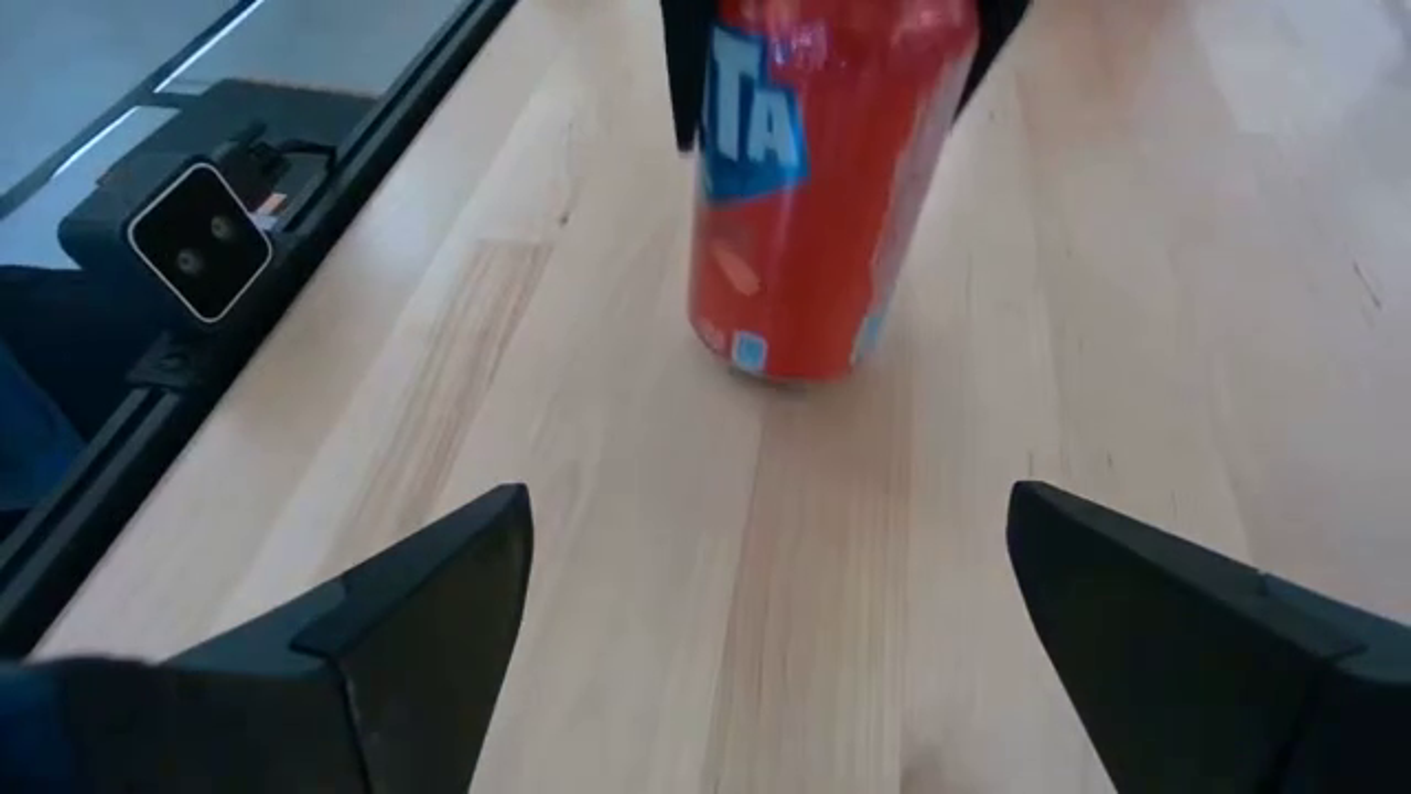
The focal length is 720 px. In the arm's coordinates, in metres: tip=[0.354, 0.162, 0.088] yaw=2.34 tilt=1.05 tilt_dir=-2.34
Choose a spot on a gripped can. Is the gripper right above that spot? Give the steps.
Gripped can: at (821, 188)
Going straight down, the gripper lands at: (770, 704)
Offset right in the picture ~ 0.018 m
Offset up in the picture ~ 0.096 m
Picture right, in the arm's axes = (cos(yaw), sin(yaw)) = (cos(2.34), sin(2.34)) = (-0.696, 0.718)
Picture up, in the arm's axes = (-sin(yaw), cos(yaw)) = (-0.718, -0.696)
Move = offset right * picture right + offset up * picture up = 0.018 * (-0.696, 0.718) + 0.096 * (-0.718, -0.696) = (-0.081, -0.054) m
New position = tip + move = (0.354, 0.162) + (-0.081, -0.054) = (0.273, 0.108) m
Length of the move = sqrt((-0.081)**2 + (-0.054)**2) = 0.097 m
Lined up (within 0.02 m)? 0.097 >= 0.02, so no
